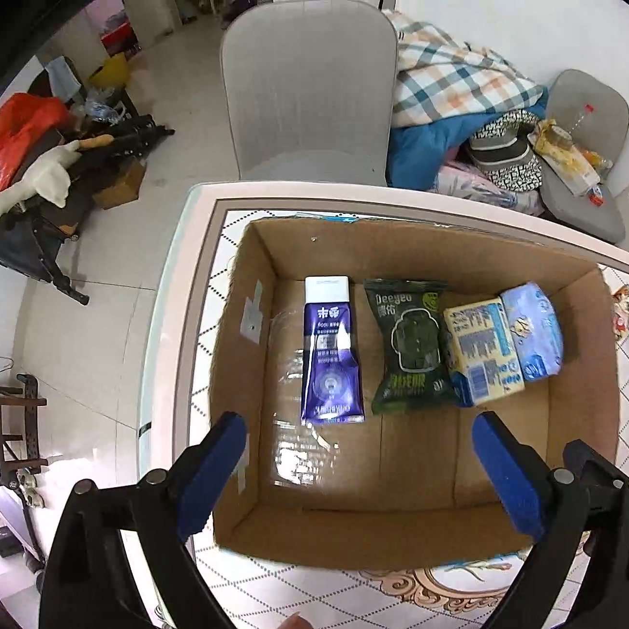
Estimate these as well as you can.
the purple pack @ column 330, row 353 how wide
0.049 meters
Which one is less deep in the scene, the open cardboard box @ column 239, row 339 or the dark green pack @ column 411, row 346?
the open cardboard box
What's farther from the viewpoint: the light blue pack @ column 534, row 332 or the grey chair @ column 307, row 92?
the grey chair
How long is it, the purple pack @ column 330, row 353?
0.140 meters
